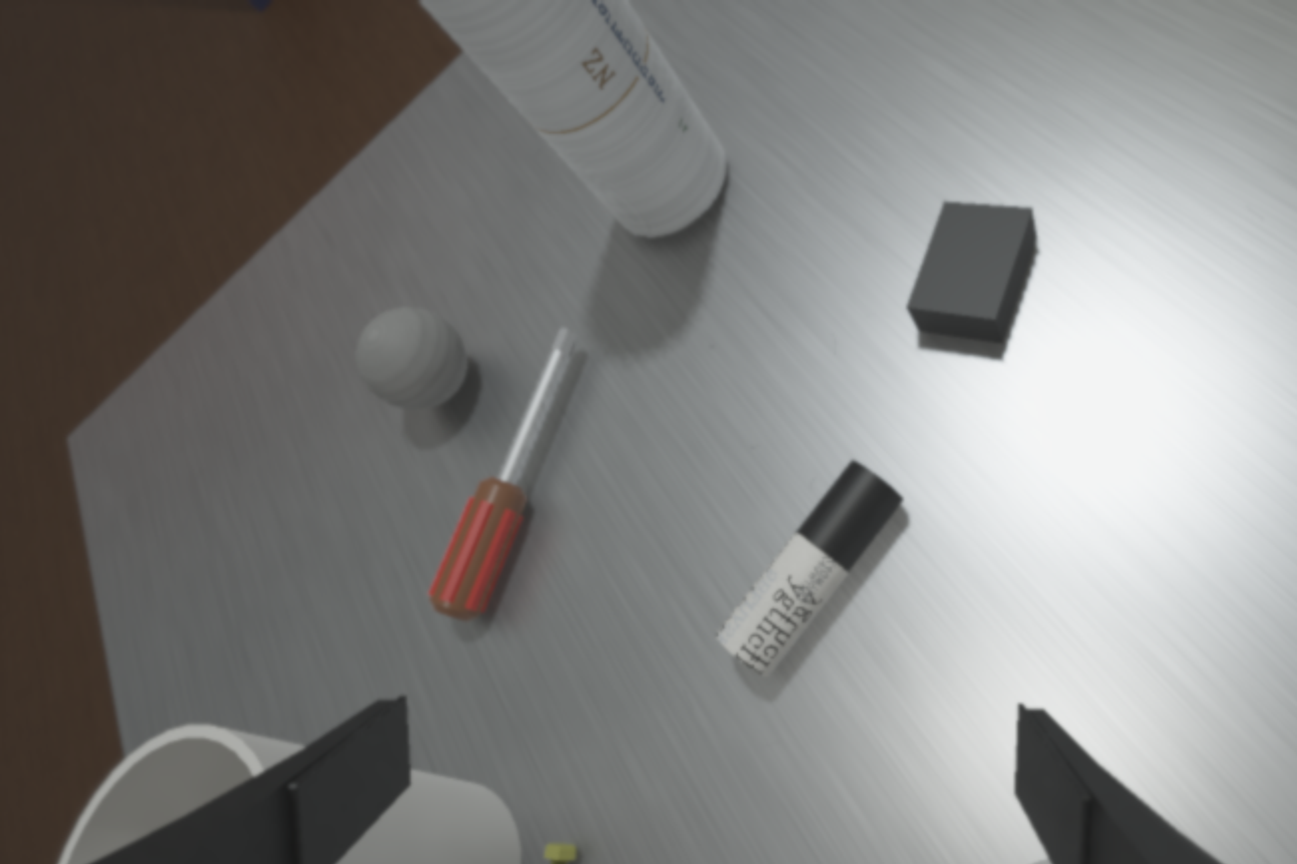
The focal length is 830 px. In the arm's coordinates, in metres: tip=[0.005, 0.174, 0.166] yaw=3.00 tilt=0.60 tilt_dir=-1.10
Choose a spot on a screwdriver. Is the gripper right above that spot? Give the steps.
Screwdriver: at (495, 507)
Spot straight below the gripper: (925, 771)
Offset right in the picture ≈ -0.154 m
Offset up in the picture ≈ 0.091 m
Picture right, in the arm's axes = (cos(yaw), sin(yaw)) = (cos(3.00), sin(3.00)) = (-0.990, 0.141)
Picture up, in the arm's axes = (-sin(yaw), cos(yaw)) = (-0.141, -0.990)
Move = offset right × picture right + offset up × picture up = -0.154 × (-0.990, 0.141) + 0.091 × (-0.141, -0.990) = (0.140, -0.112) m
New position = tip + move = (0.005, 0.174) + (0.140, -0.112) = (0.145, 0.062) m
Distance to move = √(0.140² + (-0.112)²) = 0.179 m
Lined up (within 0.02 m)? 0.179 ≥ 0.02, so no
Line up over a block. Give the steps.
Block: at (972, 270)
Spot straight below the gripper: (925, 771)
Offset right in the picture ≈ 0.026 m
Offset up in the picture ≈ 0.151 m
Picture right, in the arm's axes = (cos(yaw), sin(yaw)) = (cos(3.00), sin(3.00)) = (-0.990, 0.141)
Picture up, in the arm's axes = (-sin(yaw), cos(yaw)) = (-0.141, -0.990)
Move = offset right × picture right + offset up × picture up = 0.026 × (-0.990, 0.141) + 0.151 × (-0.141, -0.990) = (-0.047, -0.146) m
New position = tip + move = (0.005, 0.174) + (-0.047, -0.146) = (-0.042, 0.028) m
Distance to move = √((-0.047)² + (-0.146)²) = 0.153 m
Already lined up (within 0.02 m)? 0.153 ≥ 0.02, so no
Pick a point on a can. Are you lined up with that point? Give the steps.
Can: at (597, 102)
Spot straight below the gripper: (925, 771)
Offset right in the picture ≈ -0.085 m
Offset up in the picture ≈ 0.210 m
Picture right, in the arm's axes = (cos(yaw), sin(yaw)) = (cos(3.00), sin(3.00)) = (-0.990, 0.141)
Picture up, in the arm's axes = (-sin(yaw), cos(yaw)) = (-0.141, -0.990)
Move = offset right × picture right + offset up × picture up = -0.085 × (-0.990, 0.141) + 0.210 × (-0.141, -0.990) = (0.055, -0.220) m
New position = tip + move = (0.005, 0.174) + (0.055, -0.220) = (0.060, -0.046) m
Distance to move = √(0.055² + (-0.220)²) = 0.227 m
Lined up (within 0.02 m)? 0.227 ≥ 0.02, so no
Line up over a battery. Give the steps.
Battery: at (809, 567)
Spot straight below the gripper: (925, 771)
Offset right in the picture ≈ -0.028 m
Offset up in the picture ≈ 0.057 m
Picture right, in the arm's axes = (cos(yaw), sin(yaw)) = (cos(3.00), sin(3.00)) = (-0.990, 0.141)
Picture up, in the arm's axes = (-sin(yaw), cos(yaw)) = (-0.141, -0.990)
Move = offset right × picture right + offset up × picture up = -0.028 × (-0.990, 0.141) + 0.057 × (-0.141, -0.990) = (0.020, -0.060) m
New position = tip + move = (0.005, 0.174) + (0.020, -0.060) = (0.025, 0.114) m
Distance to move = √(0.020² + (-0.060)²) = 0.063 m
Already lined up (within 0.02 m)? 0.063 ≥ 0.02, so no
